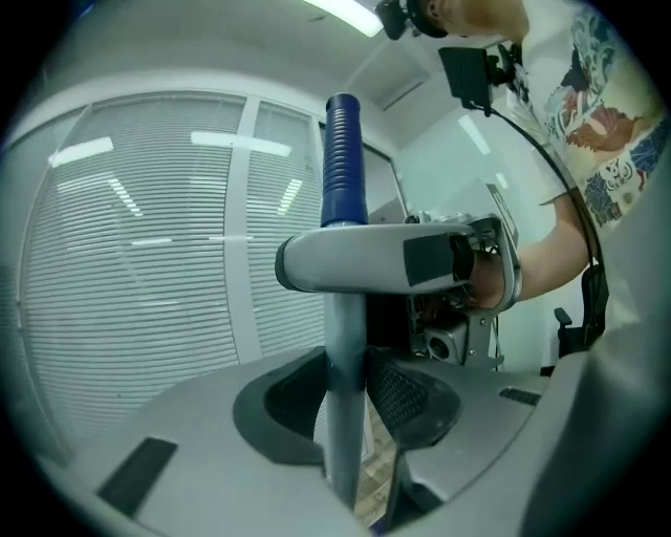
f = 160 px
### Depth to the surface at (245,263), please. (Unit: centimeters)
61.0 cm or so.

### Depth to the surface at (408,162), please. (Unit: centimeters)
139.2 cm or so.

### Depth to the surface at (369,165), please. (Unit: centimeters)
146.1 cm or so.

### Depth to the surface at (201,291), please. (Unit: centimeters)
49.5 cm or so.

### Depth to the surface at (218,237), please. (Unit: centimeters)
56.2 cm or so.

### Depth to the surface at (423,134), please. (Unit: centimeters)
120.6 cm or so.

